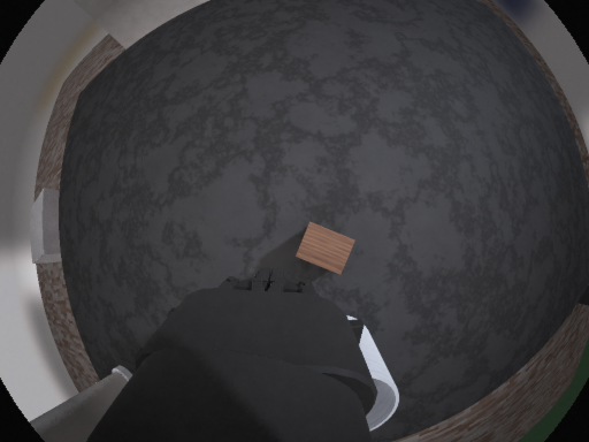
[request] Depth to the block at (324, 248), please. Report lengths in inches. Leave out the unit.
[reply] 7.2
[request] Quick one: depth of the point at (326, 101)? Report lengths in inches. Leave out the unit.
[reply] 9.5
[request] Estimate the distance that separates the point at (326, 101) and the block at (324, 248). Report lengths in inches. Leave out the unit.
[reply] 7.6
[request] What's the length of the vector from the point at (379, 227) to the point at (188, 167)? Report lengths in inches. Leave out the unit.
[reply] 10.3
[request] What's the camera depth reading for the point at (362, 103)? Report lengths in inches. Leave out the unit.
[reply] 9.3
[request] The point at (362, 103) from the point at (322, 76), distance? Report lengths in inches. Leave out the unit.
[reply] 2.8
[request] How far back from the lens is the point at (322, 76)? Report lengths in inches. Leave out the unit.
[reply] 9.7
[request] Distance from camera to the point at (379, 227): does it exceed 6 inches? (Y/N)
[reply] Y
